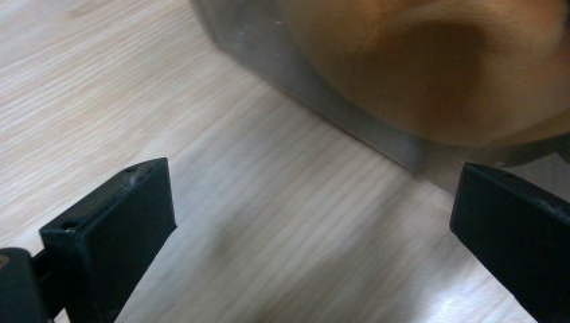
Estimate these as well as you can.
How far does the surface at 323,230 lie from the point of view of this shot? about 12.0 centimeters
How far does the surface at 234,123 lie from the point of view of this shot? about 13.6 centimeters
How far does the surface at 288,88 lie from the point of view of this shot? about 14.3 centimeters
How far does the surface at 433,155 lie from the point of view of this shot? about 12.8 centimeters
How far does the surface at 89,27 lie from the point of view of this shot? about 15.6 centimeters
